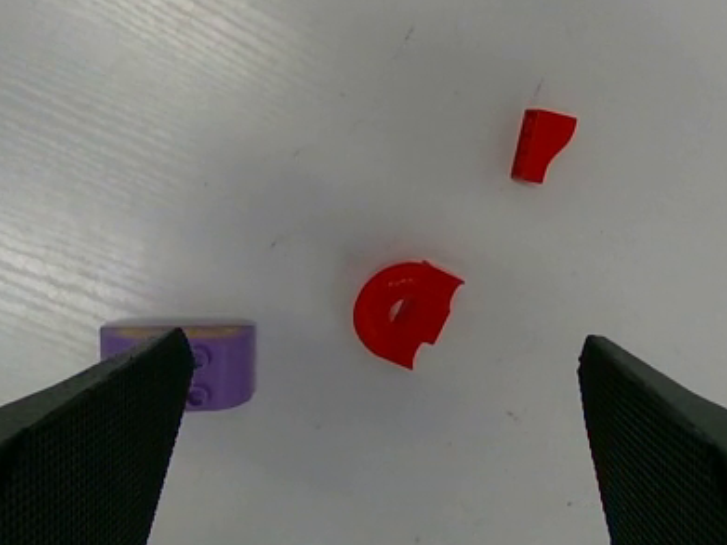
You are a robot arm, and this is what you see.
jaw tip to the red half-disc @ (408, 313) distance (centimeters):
17.1
